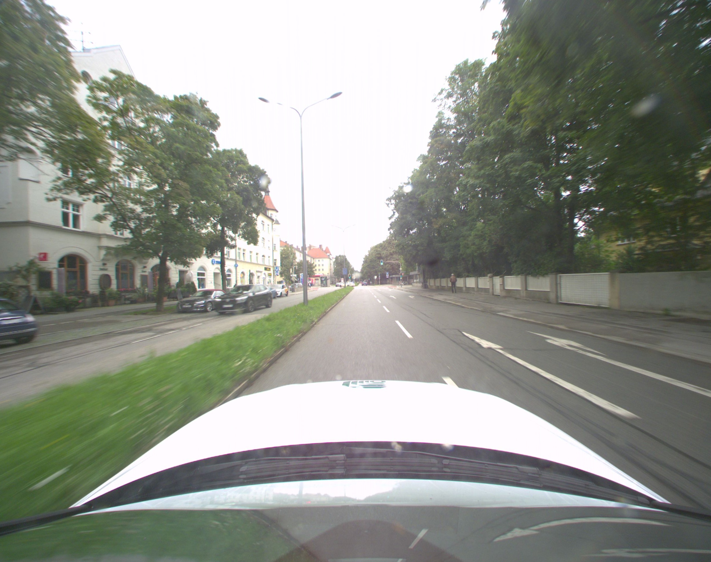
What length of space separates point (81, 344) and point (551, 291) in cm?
2001

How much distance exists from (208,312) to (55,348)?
30.8 ft

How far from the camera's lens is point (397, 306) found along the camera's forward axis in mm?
15116

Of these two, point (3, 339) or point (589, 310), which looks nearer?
point (3, 339)

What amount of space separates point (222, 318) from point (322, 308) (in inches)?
195

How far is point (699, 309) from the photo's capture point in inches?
319

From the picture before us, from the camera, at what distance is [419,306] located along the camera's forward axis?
1542cm

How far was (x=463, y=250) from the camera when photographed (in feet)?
74.1

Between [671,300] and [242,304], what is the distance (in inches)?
704

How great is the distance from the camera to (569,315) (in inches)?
403

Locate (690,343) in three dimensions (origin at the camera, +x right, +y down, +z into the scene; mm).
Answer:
(7149, 1382, 5772)

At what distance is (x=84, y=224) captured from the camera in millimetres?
19129

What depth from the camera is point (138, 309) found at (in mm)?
18613

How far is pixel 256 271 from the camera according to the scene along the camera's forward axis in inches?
1960

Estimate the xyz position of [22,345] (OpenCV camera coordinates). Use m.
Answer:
(-10.34, 1.98, 8.14)

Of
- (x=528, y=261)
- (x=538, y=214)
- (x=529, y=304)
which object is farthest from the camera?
(x=528, y=261)

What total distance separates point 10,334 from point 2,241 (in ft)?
47.7

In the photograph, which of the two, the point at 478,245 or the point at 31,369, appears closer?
the point at 31,369

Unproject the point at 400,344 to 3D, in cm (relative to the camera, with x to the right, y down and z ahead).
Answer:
(94, 152, 633)

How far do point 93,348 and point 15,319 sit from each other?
3.04 m

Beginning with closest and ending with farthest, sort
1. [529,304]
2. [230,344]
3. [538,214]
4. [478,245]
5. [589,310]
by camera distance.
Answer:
[230,344] → [589,310] → [529,304] → [538,214] → [478,245]

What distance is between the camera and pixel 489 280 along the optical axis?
2174 centimetres

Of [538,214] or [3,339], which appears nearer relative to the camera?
[3,339]
